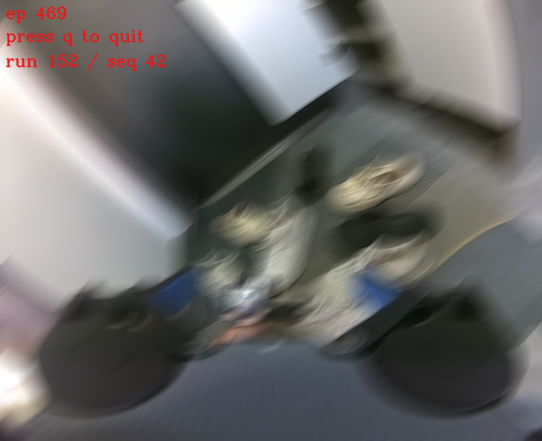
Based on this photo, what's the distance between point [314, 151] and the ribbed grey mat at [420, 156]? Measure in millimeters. 416
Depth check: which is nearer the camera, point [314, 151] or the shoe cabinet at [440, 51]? shoe cabinet at [440, 51]
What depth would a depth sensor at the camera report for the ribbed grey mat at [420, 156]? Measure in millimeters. 702
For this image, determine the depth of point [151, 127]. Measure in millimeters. 1032
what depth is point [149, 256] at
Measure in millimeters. 876
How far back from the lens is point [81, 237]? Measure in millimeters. 604
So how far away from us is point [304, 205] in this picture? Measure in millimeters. 876
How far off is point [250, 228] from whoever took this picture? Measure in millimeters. 879
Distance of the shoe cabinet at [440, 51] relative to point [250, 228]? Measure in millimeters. 805
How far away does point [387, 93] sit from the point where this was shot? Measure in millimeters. 1010
